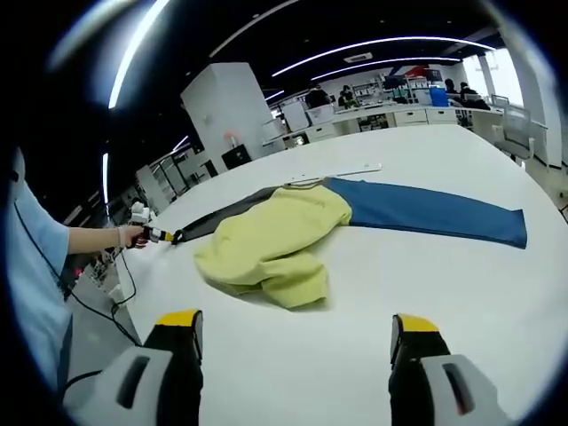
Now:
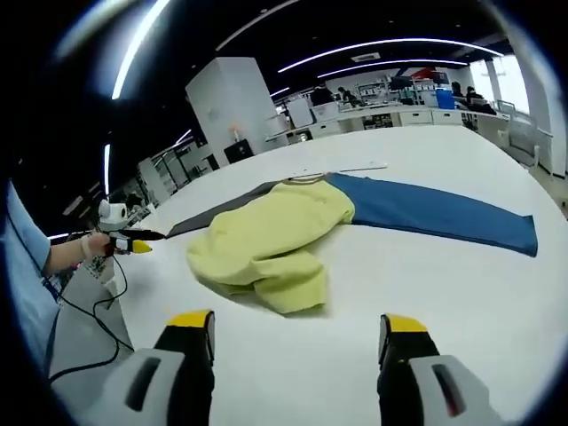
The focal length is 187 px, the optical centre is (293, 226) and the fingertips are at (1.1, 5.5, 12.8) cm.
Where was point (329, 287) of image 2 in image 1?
[329, 283]
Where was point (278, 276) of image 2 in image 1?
[283, 275]
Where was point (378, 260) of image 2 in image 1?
[374, 258]
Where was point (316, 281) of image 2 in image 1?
[317, 279]
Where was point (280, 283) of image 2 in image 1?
[285, 281]
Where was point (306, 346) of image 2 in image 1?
[310, 336]
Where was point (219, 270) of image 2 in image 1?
[226, 272]
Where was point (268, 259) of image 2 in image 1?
[274, 260]
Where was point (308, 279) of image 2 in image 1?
[310, 277]
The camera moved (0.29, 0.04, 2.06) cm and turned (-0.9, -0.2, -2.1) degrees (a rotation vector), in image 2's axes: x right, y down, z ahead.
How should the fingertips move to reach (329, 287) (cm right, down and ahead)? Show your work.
Same point in image 1: (329, 283)
Lens distortion: small
Without the rotation = (329, 283) rotated by (0.9, 0.2, 2.1) degrees = (327, 281)
Disparity in y = 281 − 287 = -6 px, too small to triangulate
Depth ≈ 19.1 cm
Right of the camera ≈ 3.9 cm
Down from the camera ≈ 6.5 cm
From the fingertips = (right, down, depth) − fingertips = (3.9, 6.5, 19.1) − (1.1, 5.5, 12.8) = (2.8, 1.0, 6.3) cm
Between the fingers? no
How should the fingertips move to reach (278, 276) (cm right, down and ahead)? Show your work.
Same point in image 1: (283, 275)
Lens distortion: small
Without the rotation = (283, 275) rotated by (0.9, 0.2, 2.1) degrees = (282, 271)
Disparity in y = 271 − 276 = -5 px, too small to triangulate
Depth ≈ 19.0 cm
Right of the camera = (x − centre x) × depth ÷ focal length = (278 − 293) × 19.0 ÷ 187 = -1.5 cm
Down from the camera = (y − centre y) × depth ÷ focal length = (276 − 226) × 19.0 ÷ 187 = 5.1 cm
From the fingertips = (right, down, depth) − fingertips = (-1.5, 5.1, 19.0) − (1.1, 5.5, 12.8) = (-2.6, -0.4, 6.2) cm
Between the fingers? no
